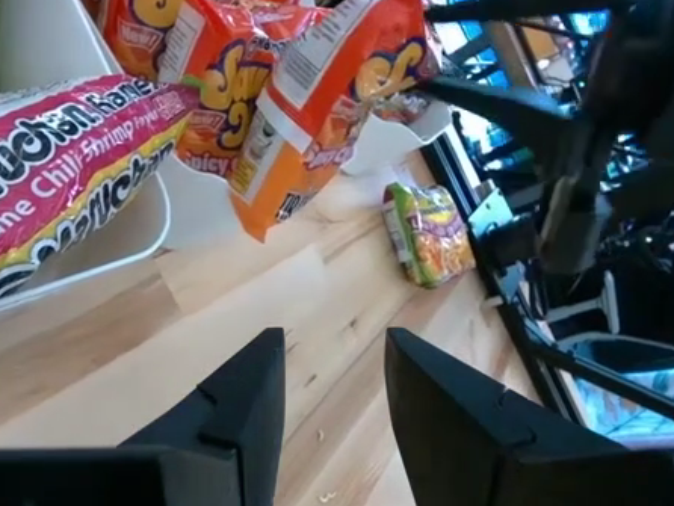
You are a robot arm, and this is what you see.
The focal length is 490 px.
> Between the orange packet located at (227, 40) and the green packet located at (422, 216), which would min() with key set to pixel x return, the orange packet located at (227, 40) or the green packet located at (422, 216)?
The orange packet.
> If someone wrongly assumed the green packet located at (422, 216) and the orange packet located at (227, 40) were equally far from the camera, would they underestimate or overestimate how big the green packet located at (422, 216) is compared with the orange packet located at (227, 40)?
Underestimate.
> A lid slides in horizontally and hides the green packet located at (422, 216) only after hiding the orange packet located at (227, 40). From which side of the image does it enter: right or left?
Left.
> Scanning the photo bottom row first and moving up, which gets encountered later, the orange packet located at (227, 40) or the green packet located at (422, 216)?
The orange packet.
